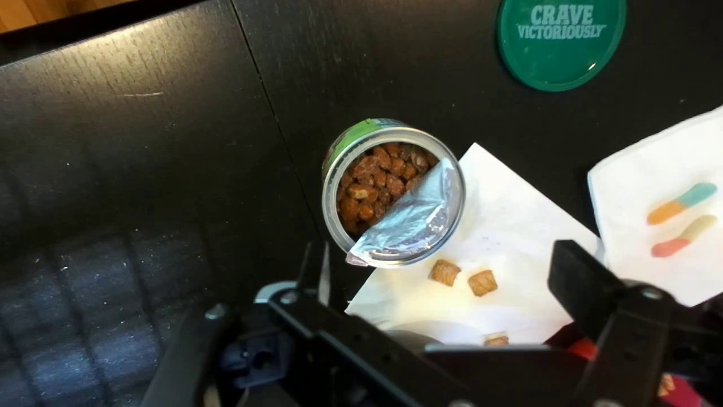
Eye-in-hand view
range to the point at (x=517, y=103) - 29 cm
the point at (x=83, y=378) camera range - 33 cm
spatial distance the point at (x=552, y=338) to the point at (x=83, y=378) - 39 cm
closest between the point at (x=508, y=377) and the point at (x=466, y=42) - The point at (x=508, y=377)
camera range to the point at (x=257, y=169) - 29 cm
the point at (x=552, y=338) distance to camera - 36 cm
measured depth of the point at (x=676, y=119) - 31 cm
